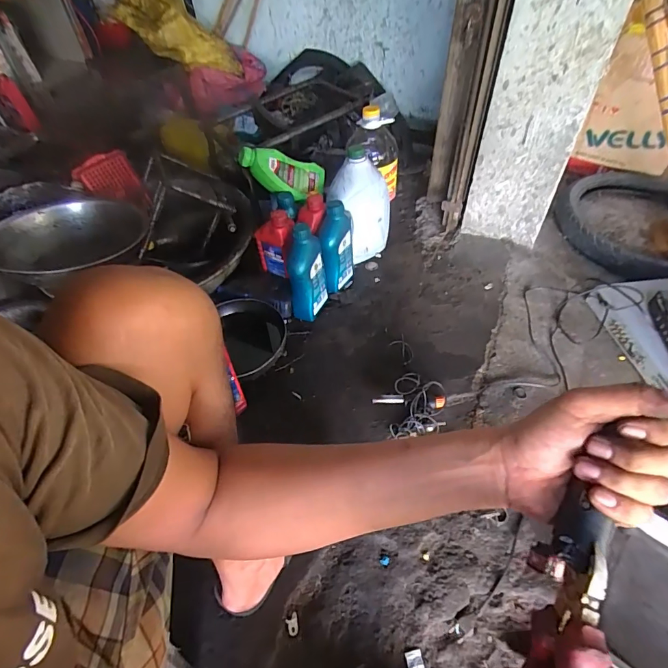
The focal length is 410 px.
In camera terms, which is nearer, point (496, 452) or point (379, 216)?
point (496, 452)

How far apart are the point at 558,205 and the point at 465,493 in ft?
4.212

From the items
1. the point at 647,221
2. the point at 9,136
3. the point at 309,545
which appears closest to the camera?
the point at 309,545

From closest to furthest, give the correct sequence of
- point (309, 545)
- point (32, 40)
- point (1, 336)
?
point (1, 336) → point (309, 545) → point (32, 40)

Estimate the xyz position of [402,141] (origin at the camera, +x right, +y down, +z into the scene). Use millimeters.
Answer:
(264, -745, 1590)

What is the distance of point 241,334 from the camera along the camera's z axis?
1090mm

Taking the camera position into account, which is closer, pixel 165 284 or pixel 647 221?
pixel 165 284

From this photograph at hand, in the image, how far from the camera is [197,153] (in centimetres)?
149.3

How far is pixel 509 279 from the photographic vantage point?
3.647 ft

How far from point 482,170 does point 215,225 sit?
0.734 m

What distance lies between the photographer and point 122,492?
0.921ft

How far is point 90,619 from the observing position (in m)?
0.335

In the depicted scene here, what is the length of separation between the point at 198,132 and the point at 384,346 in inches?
40.32

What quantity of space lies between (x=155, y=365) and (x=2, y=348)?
0.138 meters

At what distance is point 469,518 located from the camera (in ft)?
2.376

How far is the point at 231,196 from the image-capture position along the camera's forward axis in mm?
1219

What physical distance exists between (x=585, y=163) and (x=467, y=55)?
715 millimetres

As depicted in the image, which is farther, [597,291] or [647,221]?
[647,221]

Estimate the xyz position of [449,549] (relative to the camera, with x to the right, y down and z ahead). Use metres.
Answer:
(0.198, 0.369, 0.695)

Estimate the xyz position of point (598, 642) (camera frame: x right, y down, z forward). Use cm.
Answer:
(15.3, 17.9, 23.4)

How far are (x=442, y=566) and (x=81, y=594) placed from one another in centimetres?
54.5

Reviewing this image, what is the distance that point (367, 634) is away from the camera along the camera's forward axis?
0.634 metres

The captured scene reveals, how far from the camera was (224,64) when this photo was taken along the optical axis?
1545 mm
